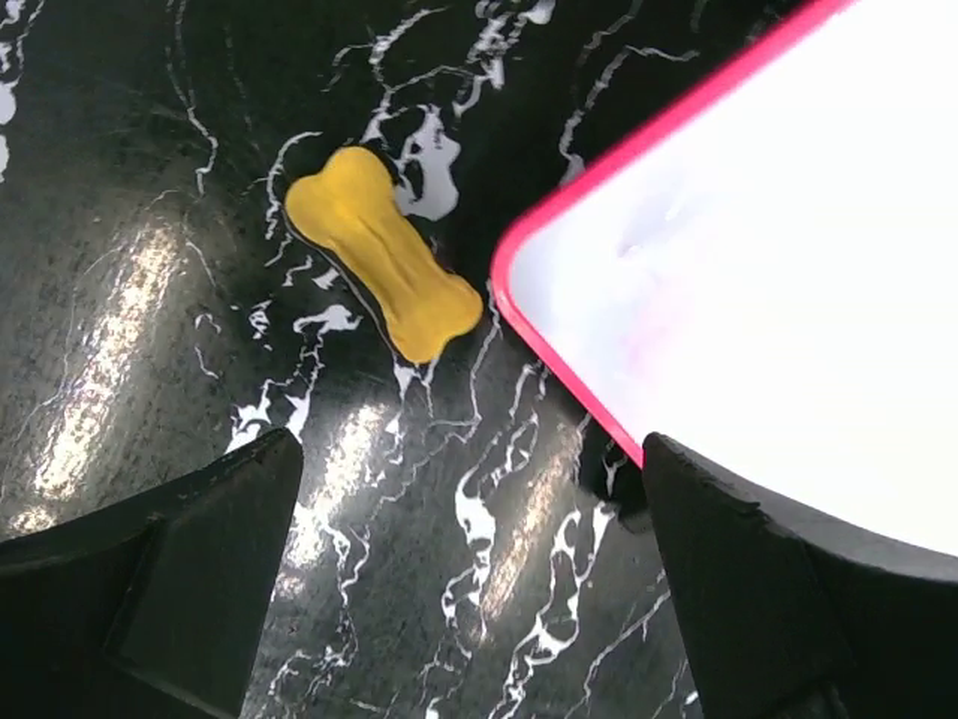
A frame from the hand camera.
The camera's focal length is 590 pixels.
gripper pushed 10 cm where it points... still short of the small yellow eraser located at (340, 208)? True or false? False.
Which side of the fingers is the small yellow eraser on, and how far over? 4.4 cm to the left.
